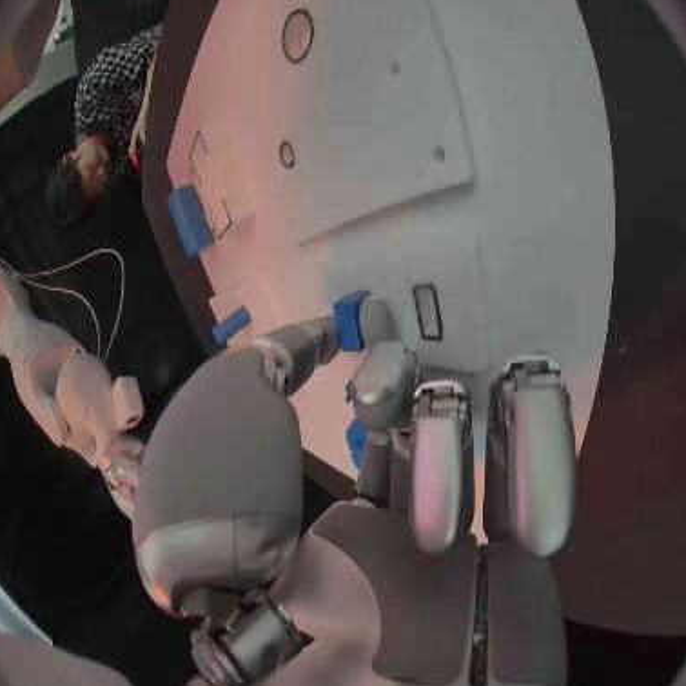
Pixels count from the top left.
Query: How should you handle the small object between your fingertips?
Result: Keep a gentle but steady pinch on it so it doesn't slip or get crushed.
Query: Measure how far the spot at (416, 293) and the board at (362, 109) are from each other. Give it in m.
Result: 0.069 m.
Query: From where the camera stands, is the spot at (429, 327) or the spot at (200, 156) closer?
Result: The spot at (429, 327).
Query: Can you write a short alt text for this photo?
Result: A robotic hand pinches a small blue block above a pale work surface while a person sits in the background.
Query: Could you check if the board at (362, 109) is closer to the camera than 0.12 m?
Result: Yes.
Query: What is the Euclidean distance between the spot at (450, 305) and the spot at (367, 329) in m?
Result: 0.041 m.
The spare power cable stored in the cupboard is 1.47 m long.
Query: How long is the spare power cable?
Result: 1.47 m
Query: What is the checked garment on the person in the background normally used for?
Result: Clothing the upper body
